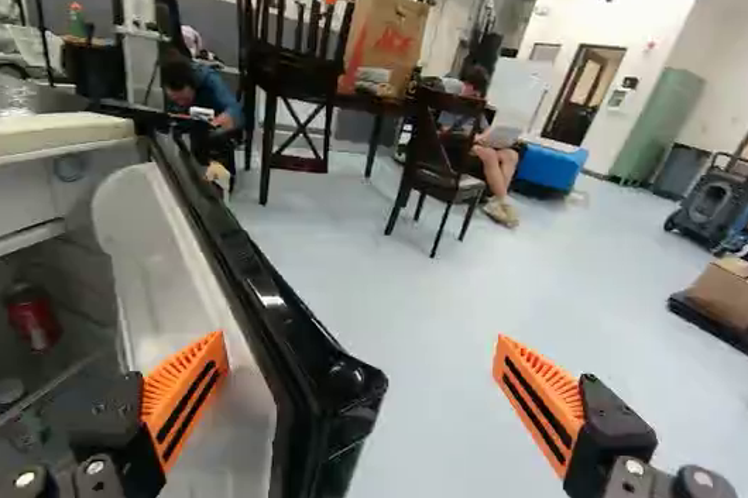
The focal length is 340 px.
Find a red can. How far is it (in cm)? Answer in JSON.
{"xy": [30, 312], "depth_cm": 52.0}
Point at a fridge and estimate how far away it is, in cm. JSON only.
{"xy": [27, 188], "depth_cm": 40.4}
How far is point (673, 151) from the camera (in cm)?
563.5
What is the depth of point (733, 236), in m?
3.534
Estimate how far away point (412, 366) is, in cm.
127.6
